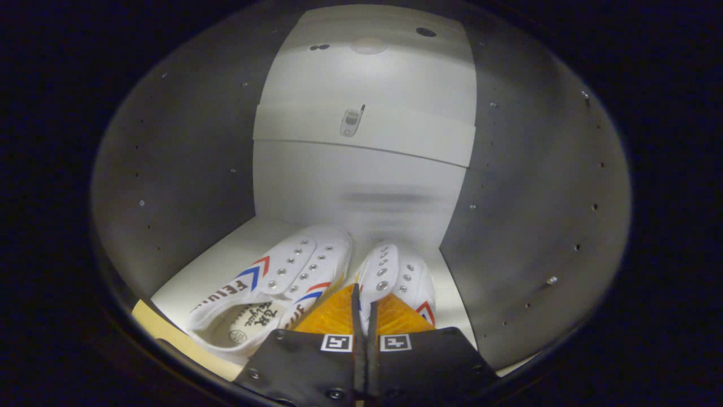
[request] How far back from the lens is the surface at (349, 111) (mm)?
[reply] That's 227 millimetres.
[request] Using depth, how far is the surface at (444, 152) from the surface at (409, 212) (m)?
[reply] ~0.117 metres
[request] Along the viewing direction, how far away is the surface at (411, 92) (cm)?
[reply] The camera is 20.9 centimetres from the surface at (411, 92).
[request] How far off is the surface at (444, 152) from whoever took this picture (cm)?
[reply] The depth is 23.6 centimetres.
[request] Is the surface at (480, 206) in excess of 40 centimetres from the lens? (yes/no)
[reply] no
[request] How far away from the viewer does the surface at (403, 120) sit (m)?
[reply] 0.227 metres.
